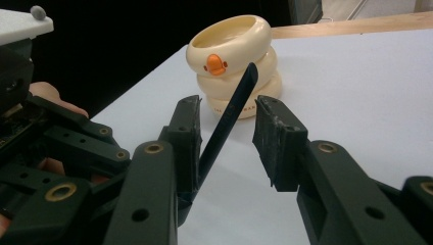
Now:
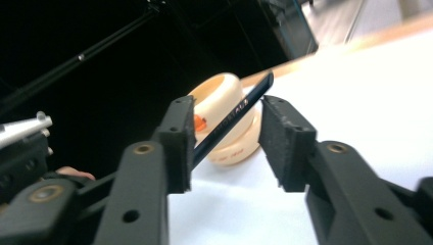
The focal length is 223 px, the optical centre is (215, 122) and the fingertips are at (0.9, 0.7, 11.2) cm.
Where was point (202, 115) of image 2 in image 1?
[222, 59]
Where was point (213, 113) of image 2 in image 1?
[236, 59]
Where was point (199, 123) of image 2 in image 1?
[218, 66]
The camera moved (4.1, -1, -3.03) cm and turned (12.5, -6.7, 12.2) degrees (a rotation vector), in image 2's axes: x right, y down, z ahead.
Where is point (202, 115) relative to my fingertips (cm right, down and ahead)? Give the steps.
In image 1: (222, 59)
Lens distortion: small
Corrected for the turn = (222, 59) rotated by (-12.5, 6.7, -12.2) degrees = (239, 106)
Shift in x = 239 - 202 = 37 px
Pixels from centre = 239 - 215 = 24 px
Depth = (focal length * move right - pixels from centre * move ahead) / shift = (223 * 4.1 - 24 * (-3.03)) / 37 = (914.3 - (-72.72)) / 37 = 987.02 / 37 = 26.7 cm
Right of the camera = (x - centre x) * depth / focal length = (202 - 215) * 26.7 / 223 = -1.6 cm
Down from the camera = (y - centre y) * depth / focal length = (115 - 122) * 26.7 / 223 = -0.8 cm
From the fingertips = (right, down, depth) - fingertips = (-1.6, -0.8, 26.7) - (0.9, 0.7, 11.2) = (-2.5, -1.5, 15.5) cm
Between the fingers? no
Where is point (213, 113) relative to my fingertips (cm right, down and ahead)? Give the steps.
In image 1: (236, 59)
Lens distortion: small
Corrected for the turn = (236, 59) rotated by (-12.5, 6.7, -12.2) degrees = (253, 103)
Shift in x = 253 - 213 = 40 px
Pixels from centre = 253 - 215 = 38 px
Depth = (focal length * move right - pixels from centre * move ahead) / shift = (223 * 4.1 - 38 * (-3.03)) / 40 = (914.3 - (-115.14)) / 40 = 1029.44 / 40 = 25.7 cm
Right of the camera = (x - centre x) * depth / focal length = (213 - 215) * 25.7 / 223 = -0.2 cm
Down from the camera = (y - centre y) * depth / focal length = (113 - 122) * 25.7 / 223 = -1.0 cm
From the fingertips = (right, down, depth) - fingertips = (-0.2, -1.0, 25.7) - (0.9, 0.7, 11.2) = (-1.1, -1.7, 14.5) cm
Between the fingers? no
